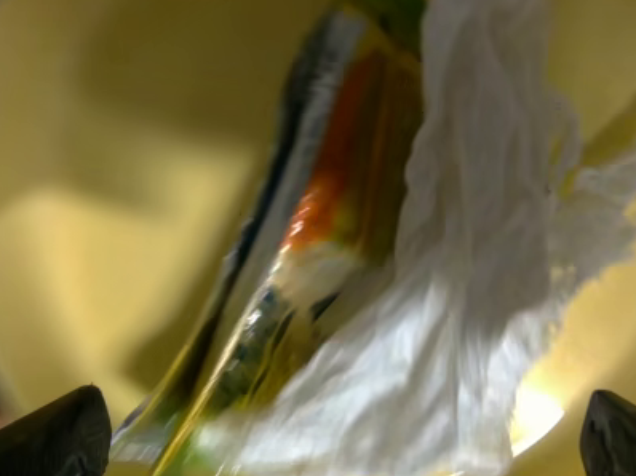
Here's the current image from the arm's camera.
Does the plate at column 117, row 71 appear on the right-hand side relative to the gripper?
no

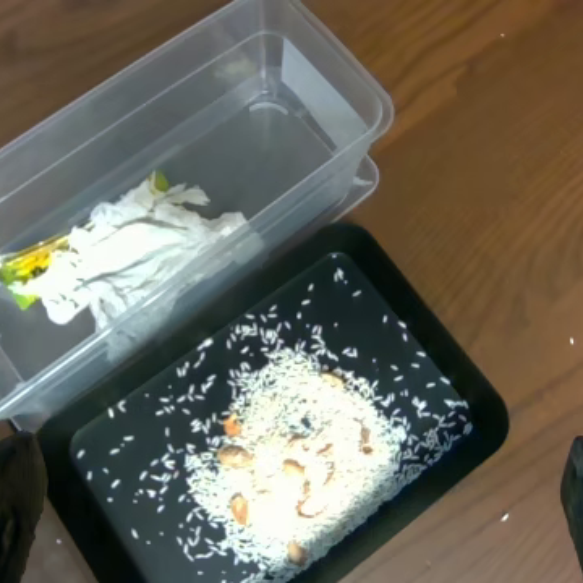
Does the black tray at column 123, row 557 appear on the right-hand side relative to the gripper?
no

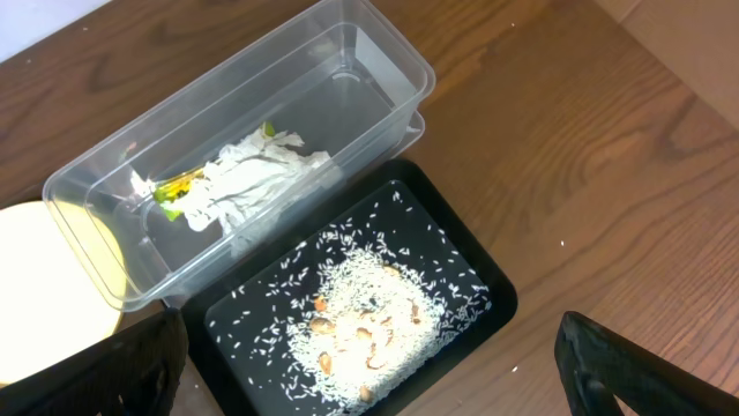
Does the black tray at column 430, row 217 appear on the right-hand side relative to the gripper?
yes

